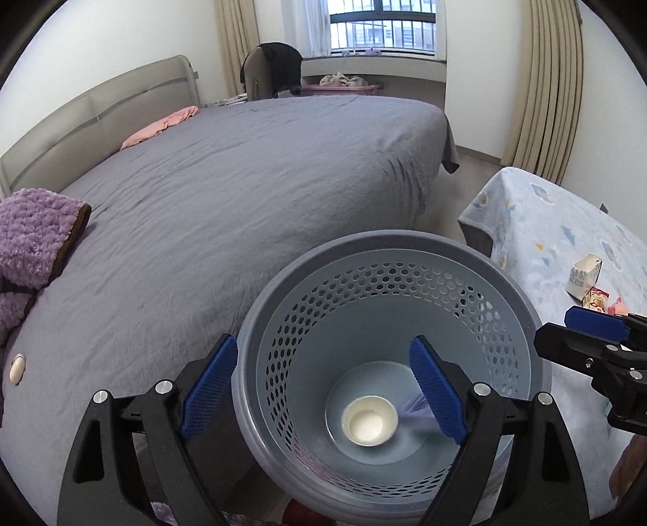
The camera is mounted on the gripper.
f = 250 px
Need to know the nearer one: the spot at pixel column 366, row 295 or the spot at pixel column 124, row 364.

spot at pixel column 124, row 364

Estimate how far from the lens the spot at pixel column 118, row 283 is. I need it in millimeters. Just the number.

217

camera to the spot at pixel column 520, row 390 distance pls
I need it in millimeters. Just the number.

144

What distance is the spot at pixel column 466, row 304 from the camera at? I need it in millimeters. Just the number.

250

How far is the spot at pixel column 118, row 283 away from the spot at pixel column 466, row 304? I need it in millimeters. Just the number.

407

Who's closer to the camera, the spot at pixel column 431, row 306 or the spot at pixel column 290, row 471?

spot at pixel column 290, row 471

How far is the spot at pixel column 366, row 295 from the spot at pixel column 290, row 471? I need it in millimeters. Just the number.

225

